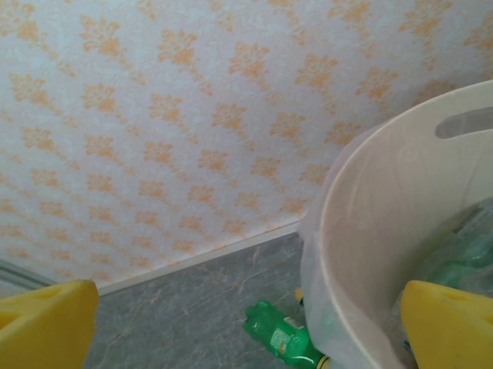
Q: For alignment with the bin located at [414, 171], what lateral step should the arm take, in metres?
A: From here, 0.174m right.
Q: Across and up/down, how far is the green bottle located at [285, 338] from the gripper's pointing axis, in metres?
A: You'd move 0.053m right and 0.330m down.
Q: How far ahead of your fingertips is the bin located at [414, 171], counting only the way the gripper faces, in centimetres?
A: Something like 22.1cm.
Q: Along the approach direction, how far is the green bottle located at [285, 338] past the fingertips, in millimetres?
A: Approx. 228mm.
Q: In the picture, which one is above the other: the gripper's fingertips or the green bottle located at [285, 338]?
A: The gripper's fingertips appear above the green bottle located at [285, 338] in the picture.
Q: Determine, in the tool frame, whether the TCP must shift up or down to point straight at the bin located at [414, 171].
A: Shift down.
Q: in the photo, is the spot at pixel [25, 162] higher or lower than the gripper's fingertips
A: In the photo, the spot at pixel [25, 162] appears higher than the gripper's fingertips.
